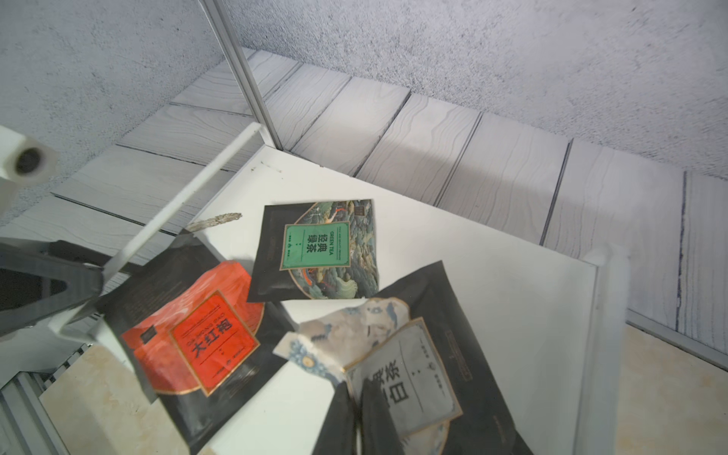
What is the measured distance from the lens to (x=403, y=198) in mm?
207

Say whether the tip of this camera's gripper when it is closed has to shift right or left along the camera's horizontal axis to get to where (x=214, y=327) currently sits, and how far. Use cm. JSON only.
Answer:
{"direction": "left", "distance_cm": 9.5}

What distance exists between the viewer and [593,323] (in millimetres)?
148

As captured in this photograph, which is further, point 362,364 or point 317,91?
point 317,91

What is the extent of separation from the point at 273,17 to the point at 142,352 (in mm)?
533

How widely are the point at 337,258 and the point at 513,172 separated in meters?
0.37

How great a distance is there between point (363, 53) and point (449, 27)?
0.14m

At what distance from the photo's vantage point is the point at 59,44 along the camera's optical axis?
37.4 cm

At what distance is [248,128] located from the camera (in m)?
0.23

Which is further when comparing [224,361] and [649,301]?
[649,301]

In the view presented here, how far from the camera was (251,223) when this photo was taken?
0.693 ft

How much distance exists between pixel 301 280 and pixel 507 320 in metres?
0.13

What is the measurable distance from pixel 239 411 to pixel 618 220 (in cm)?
52.3

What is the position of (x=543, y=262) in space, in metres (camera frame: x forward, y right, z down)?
(0.170, 0.123, 0.013)

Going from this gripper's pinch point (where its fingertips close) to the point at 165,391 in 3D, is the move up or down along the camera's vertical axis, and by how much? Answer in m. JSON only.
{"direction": "down", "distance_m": 0.033}

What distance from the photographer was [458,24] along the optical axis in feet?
1.04

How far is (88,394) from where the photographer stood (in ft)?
1.57

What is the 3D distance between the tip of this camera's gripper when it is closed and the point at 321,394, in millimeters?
65

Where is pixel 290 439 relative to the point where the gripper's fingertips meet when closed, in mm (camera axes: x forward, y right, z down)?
(43, -38, 49)

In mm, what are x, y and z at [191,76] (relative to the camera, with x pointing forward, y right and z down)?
(527, -346, -319)

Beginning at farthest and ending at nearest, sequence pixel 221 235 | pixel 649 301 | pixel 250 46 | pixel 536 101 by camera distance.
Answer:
pixel 250 46 > pixel 649 301 > pixel 536 101 > pixel 221 235

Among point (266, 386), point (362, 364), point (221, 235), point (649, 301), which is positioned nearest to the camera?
point (362, 364)

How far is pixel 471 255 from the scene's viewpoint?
17.9 cm

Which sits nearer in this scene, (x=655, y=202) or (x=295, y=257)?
(x=295, y=257)

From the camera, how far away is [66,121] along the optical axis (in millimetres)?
411

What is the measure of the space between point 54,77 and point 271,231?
48.1 centimetres

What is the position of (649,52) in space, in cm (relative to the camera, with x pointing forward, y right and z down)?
(25.4, 28.9, -17.6)
